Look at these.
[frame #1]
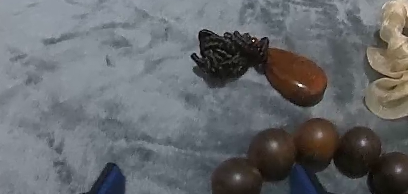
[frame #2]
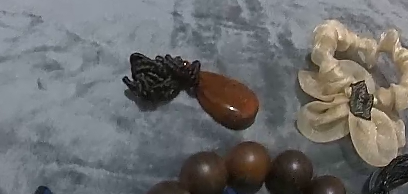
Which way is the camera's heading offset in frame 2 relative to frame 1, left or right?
right
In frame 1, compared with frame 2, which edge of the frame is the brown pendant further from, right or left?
left
